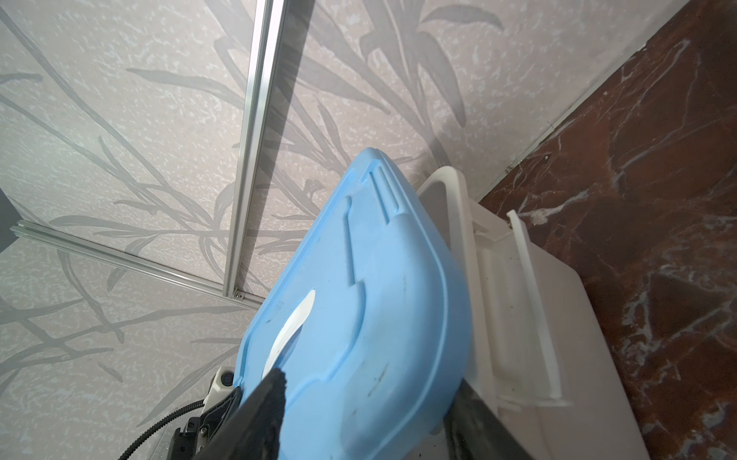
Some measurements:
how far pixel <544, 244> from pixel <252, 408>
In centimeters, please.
That's roughly 34 centimeters.
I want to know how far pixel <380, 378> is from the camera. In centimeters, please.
Roughly 9 centimeters from the viewpoint.
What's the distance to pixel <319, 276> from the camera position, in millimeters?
224 millimeters.
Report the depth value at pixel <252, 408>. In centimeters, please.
It's 7 centimeters away.
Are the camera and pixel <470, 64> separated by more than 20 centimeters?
Yes.
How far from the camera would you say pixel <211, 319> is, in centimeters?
Roughly 78 centimeters.
